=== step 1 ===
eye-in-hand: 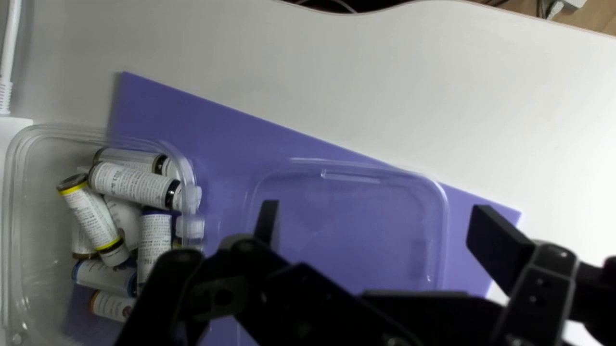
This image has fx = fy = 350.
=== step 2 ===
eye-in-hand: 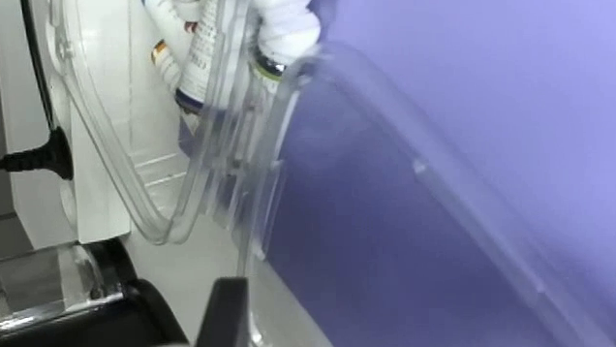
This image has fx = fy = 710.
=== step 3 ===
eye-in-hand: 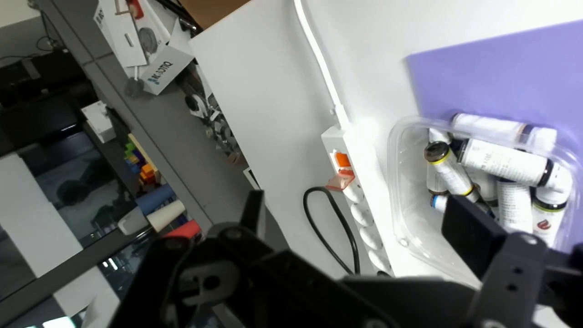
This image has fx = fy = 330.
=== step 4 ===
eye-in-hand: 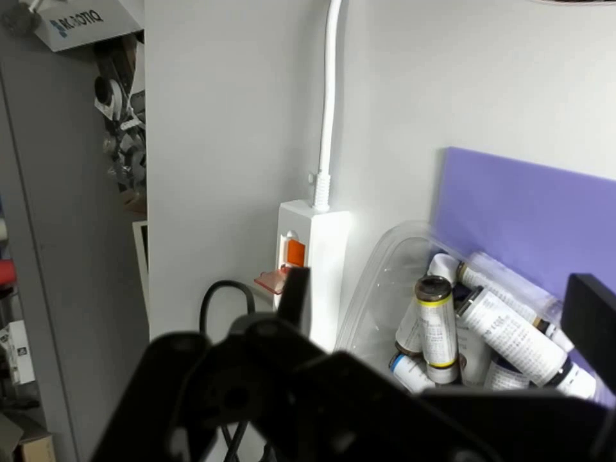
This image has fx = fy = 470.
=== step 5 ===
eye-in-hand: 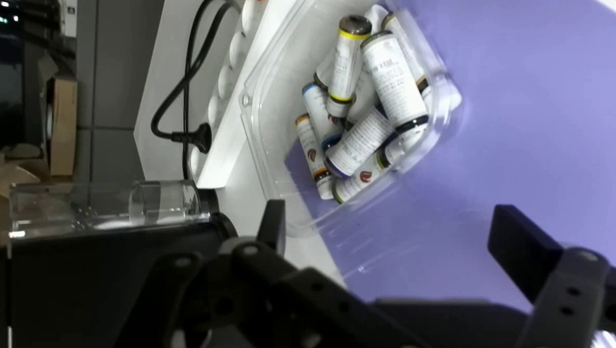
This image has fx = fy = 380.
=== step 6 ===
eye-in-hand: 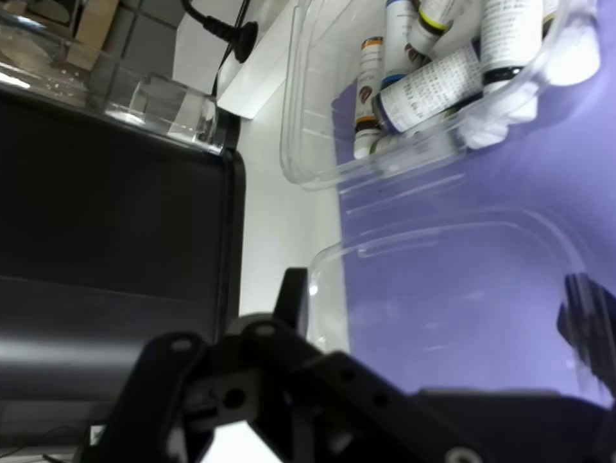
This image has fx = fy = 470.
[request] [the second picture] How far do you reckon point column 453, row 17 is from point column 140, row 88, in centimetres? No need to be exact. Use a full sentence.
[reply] Measured in 3D, the distance from point column 453, row 17 to point column 140, row 88 is 29 centimetres.
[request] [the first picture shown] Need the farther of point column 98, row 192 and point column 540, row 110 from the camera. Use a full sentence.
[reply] Between point column 540, row 110 and point column 98, row 192, the one that lies farther from the camera is point column 98, row 192.
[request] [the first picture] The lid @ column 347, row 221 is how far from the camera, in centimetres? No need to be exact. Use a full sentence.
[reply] From the lens, the lid @ column 347, row 221 is about 27 centimetres away.
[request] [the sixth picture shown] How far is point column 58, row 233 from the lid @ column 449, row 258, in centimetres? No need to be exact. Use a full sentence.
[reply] From point column 58, row 233 to the lid @ column 449, row 258 it is 31 centimetres.
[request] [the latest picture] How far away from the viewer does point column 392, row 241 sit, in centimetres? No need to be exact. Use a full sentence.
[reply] Seen from the camera, point column 392, row 241 lies at a depth of 28 centimetres.
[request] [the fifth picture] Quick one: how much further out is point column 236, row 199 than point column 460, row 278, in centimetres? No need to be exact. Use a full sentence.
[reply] Point column 236, row 199 sits deeper in the scene than point column 460, row 278, by 26 centimetres.
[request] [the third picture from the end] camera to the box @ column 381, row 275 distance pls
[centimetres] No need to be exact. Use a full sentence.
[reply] The box @ column 381, row 275 lies at roughly 38 centimetres from the camera.
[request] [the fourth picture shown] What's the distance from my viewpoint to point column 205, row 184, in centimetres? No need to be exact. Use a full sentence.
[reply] The estimated depth of point column 205, row 184 from the camera is 59 centimetres.
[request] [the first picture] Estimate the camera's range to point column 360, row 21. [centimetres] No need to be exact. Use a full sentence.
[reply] Point column 360, row 21 appears at a camera distance of 25 centimetres.
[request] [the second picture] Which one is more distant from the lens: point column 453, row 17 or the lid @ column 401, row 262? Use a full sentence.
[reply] Of point column 453, row 17 and the lid @ column 401, row 262, the one farther from the camera is the lid @ column 401, row 262.
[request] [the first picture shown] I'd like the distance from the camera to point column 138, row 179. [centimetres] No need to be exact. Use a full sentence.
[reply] Relative to the camera, point column 138, row 179 sits at a depth of 26 centimetres.
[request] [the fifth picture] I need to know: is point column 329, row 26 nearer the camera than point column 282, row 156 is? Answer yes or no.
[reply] yes
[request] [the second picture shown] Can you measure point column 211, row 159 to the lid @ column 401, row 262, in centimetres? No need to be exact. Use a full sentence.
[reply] The distance of point column 211, row 159 from the lid @ column 401, row 262 is about 10 centimetres.
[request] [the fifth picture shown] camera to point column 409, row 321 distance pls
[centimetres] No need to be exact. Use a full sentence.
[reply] The z-distance from the camera to point column 409, row 321 is 9 centimetres.
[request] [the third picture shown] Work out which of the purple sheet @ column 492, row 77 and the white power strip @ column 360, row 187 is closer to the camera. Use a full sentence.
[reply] Of the purple sheet @ column 492, row 77 and the white power strip @ column 360, row 187, the lower depth value goes to the purple sheet.
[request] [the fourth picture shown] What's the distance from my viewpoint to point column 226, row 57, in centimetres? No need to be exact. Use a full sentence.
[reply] Point column 226, row 57 has a depth from the camera of 51 centimetres.
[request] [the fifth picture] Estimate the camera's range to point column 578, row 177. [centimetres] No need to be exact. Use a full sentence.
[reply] From where the picture was taken, point column 578, row 177 is about 20 centimetres away.
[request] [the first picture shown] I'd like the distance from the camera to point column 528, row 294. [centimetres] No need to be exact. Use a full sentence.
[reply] Looking through the camera, point column 528, row 294 is about 9 centimetres away.
